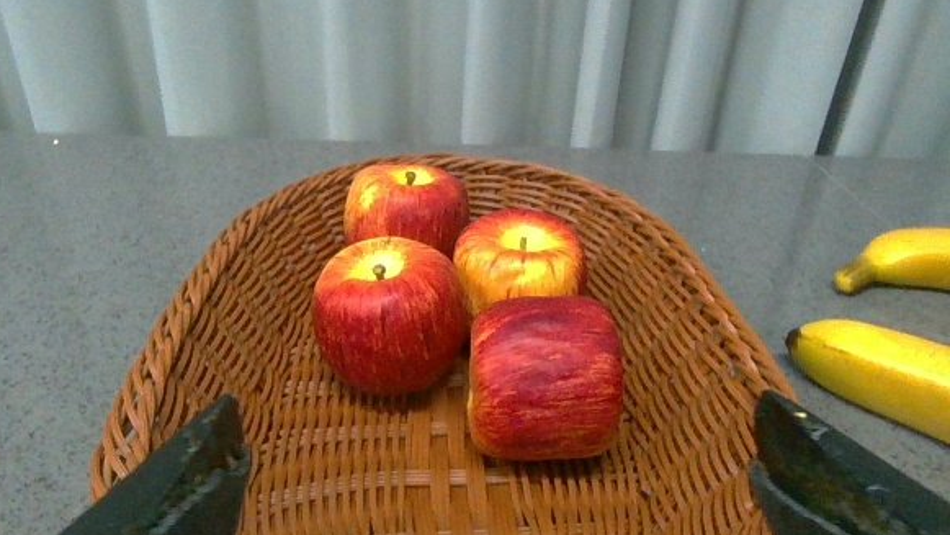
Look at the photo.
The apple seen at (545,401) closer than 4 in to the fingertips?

No

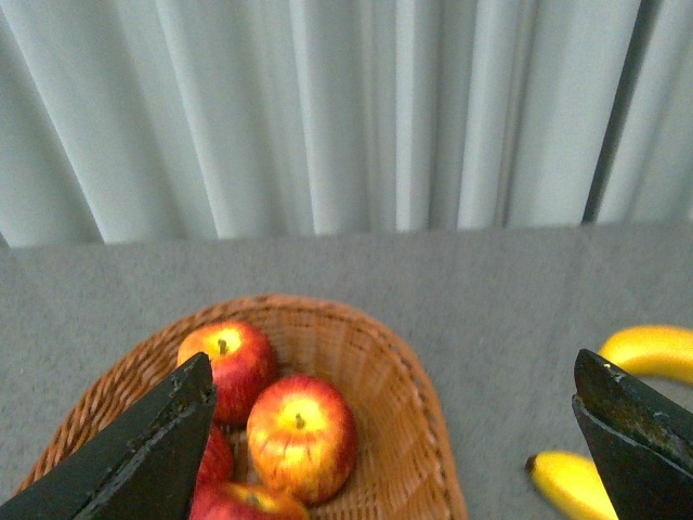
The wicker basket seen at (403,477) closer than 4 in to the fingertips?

No

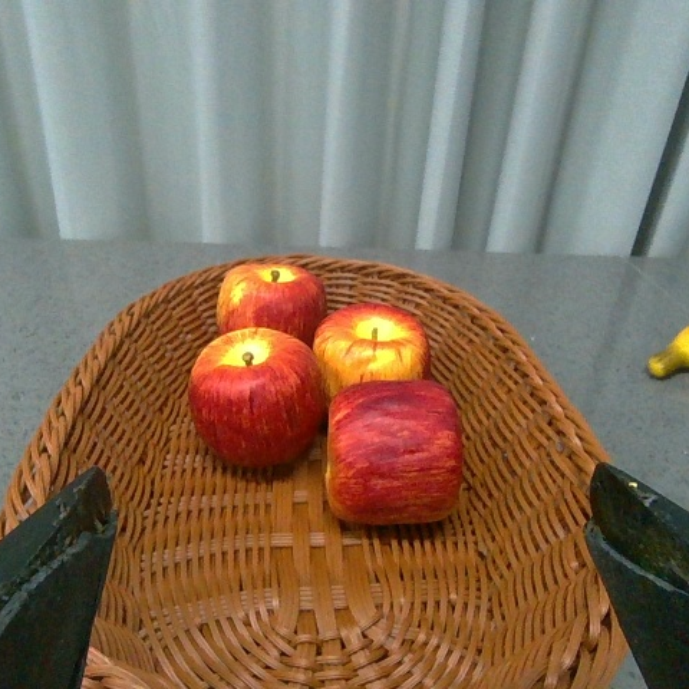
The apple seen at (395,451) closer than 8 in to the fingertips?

Yes

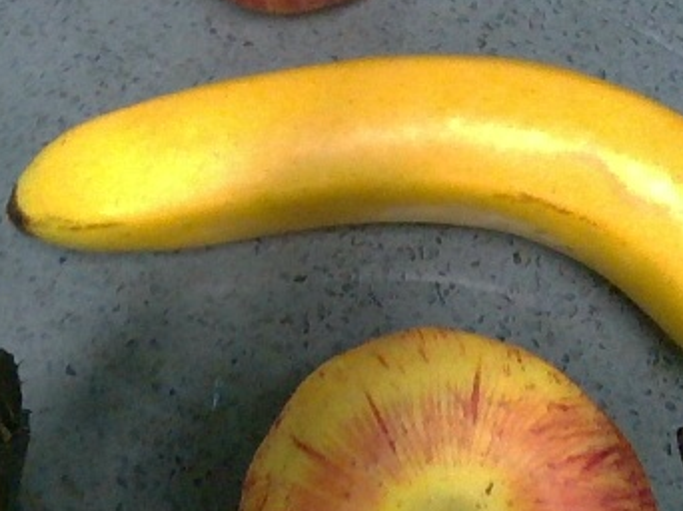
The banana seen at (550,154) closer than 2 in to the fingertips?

No

